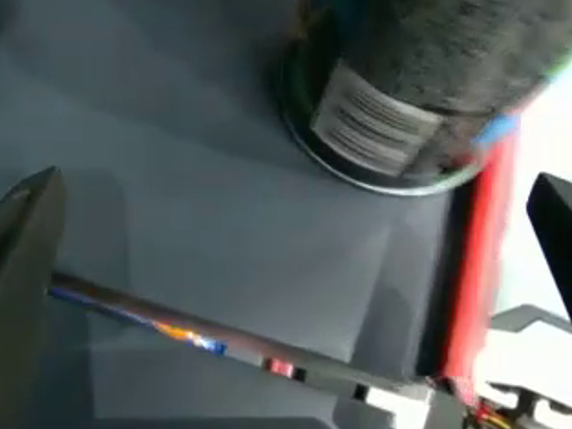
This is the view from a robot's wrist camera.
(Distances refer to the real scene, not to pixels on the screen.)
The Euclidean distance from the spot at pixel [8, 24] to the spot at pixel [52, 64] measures 1.9cm.
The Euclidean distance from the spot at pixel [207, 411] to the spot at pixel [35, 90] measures 10.0cm.
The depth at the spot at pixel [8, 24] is 17.3cm.
